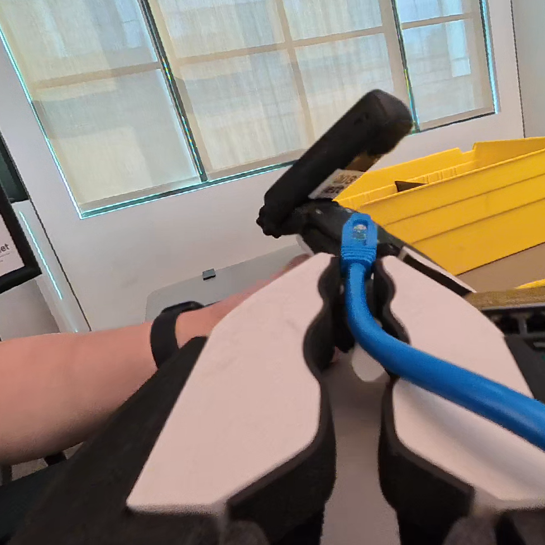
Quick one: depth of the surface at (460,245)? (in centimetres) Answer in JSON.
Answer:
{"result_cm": 42}
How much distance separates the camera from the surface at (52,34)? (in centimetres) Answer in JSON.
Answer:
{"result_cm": 270}
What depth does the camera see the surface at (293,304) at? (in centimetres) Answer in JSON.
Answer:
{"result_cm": 11}
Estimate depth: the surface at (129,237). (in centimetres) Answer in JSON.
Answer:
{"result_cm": 287}
